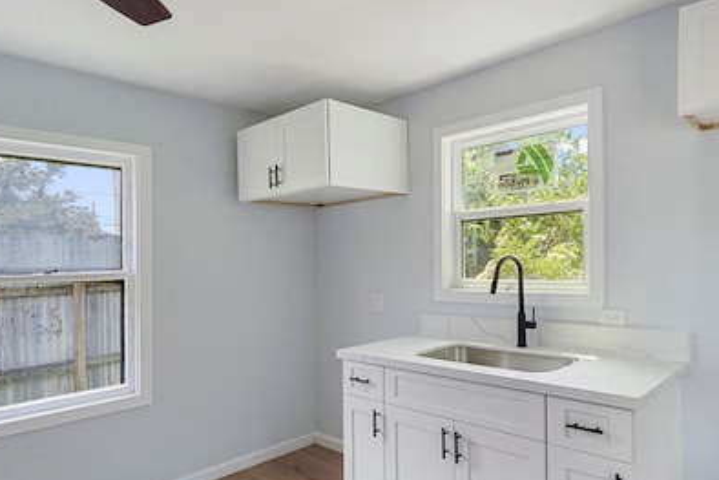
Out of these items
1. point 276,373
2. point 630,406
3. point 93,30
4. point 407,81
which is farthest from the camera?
point 276,373

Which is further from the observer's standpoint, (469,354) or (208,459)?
(208,459)

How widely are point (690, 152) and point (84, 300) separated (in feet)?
10.3

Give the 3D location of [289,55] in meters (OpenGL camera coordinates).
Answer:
(-0.34, 0.95, -2.67)

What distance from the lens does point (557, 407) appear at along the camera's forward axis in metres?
1.69

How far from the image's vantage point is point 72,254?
3.00m

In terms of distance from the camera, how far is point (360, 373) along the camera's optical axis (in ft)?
8.14

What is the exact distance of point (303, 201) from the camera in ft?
11.7

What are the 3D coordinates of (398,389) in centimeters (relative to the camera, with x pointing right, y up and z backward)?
(20, -69, -228)

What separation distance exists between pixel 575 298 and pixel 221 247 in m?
2.26

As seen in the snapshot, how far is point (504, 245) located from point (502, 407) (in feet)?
3.55

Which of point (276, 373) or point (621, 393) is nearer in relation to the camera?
point (621, 393)

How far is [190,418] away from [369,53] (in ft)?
7.95

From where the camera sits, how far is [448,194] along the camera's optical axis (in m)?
2.95

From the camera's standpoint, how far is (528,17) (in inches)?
82.5

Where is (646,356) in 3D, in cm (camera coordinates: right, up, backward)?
(125, -51, -198)

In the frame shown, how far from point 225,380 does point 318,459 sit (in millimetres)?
837

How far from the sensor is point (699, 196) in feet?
6.05

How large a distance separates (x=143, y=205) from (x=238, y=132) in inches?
31.1

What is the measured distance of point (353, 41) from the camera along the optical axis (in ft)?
8.04

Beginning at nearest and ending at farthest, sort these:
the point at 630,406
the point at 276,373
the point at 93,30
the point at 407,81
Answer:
the point at 630,406 → the point at 93,30 → the point at 407,81 → the point at 276,373

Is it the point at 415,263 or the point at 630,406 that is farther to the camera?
the point at 415,263

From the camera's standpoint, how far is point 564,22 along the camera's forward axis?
2121 millimetres
